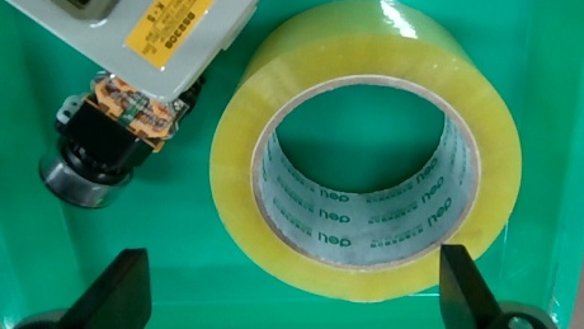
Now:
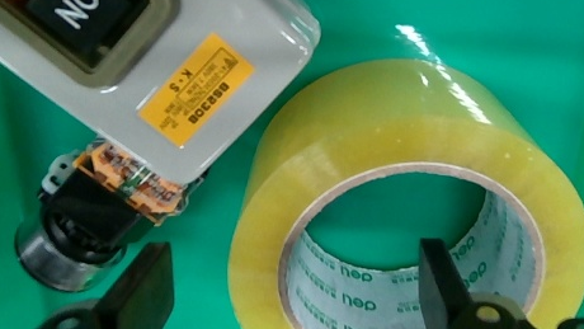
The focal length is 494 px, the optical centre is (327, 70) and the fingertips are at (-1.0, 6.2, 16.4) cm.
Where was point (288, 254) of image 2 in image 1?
[260, 163]
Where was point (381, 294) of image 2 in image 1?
[355, 210]
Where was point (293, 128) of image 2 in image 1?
[261, 56]
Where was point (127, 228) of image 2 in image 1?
[129, 151]
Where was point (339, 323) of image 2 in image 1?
[314, 230]
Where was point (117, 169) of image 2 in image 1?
[116, 100]
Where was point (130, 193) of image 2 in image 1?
[128, 121]
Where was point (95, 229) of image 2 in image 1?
[103, 153]
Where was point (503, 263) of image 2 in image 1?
[454, 173]
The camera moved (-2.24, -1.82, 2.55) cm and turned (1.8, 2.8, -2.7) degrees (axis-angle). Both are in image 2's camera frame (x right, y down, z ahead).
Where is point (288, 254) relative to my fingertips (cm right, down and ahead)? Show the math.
Match in image 1: (260, 163)
Lens distortion: small
Corrected for the turn = (260, 163) rotated by (-1.8, -2.8, 2.7) degrees = (230, 176)
Disparity in y = 176 − 254 = -78 px
Pixels from centre = 176 − 70 = 106 px
Depth = (focal length × move down − pixels from centre × move ahead) / disparity = (494 × (-1.82) − 106 × 2.55) / (-78) = (-899.08 − 270.3) / (-78) = -1169.38 / (-78) = 15.0 cm
Right of the camera = (x − centre x) × depth / focal length = (288 − 327) × 15.0 / 494 = -1.2 cm
Down from the camera = (y − centre y) × depth / focal length = (254 − 70) × 15.0 / 494 = 5.6 cm
Offset = (right, down, depth) − fingertips = (-1.2, 5.6, 15.0) − (-1.0, 6.2, 16.4) = (-0.2, -0.6, -1.4) cm
Would the fingertips close on that exact spot? yes
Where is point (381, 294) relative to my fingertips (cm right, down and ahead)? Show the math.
Match in image 1: (355, 210)
Lens distortion: small
Corrected for the turn = (355, 210) rotated by (-1.8, -2.8, 2.7) degrees = (324, 227)
Disparity in y = 227 − 294 = -67 px
Pixels from centre = 227 − 70 = 157 px
Depth = (focal length × move down − pixels from centre × move ahead) / disparity = (494 × (-1.82) − 157 × 2.55) / (-67) = (-899.08 − 400.35) / (-67) = -1299.43 / (-67) = 19.4 cm
Right of the camera = (x − centre x) × depth / focal length = (381 − 327) × 19.4 / 494 = 2.1 cm
Down from the camera = (y − centre y) × depth / focal length = (294 − 70) × 19.4 / 494 = 8.8 cm
Offset = (right, down, depth) − fingertips = (2.1, 8.8, 19.4) − (-1.0, 6.2, 16.4) = (3.1, 2.6, 3.0) cm
Would the fingertips close on that exact spot? no
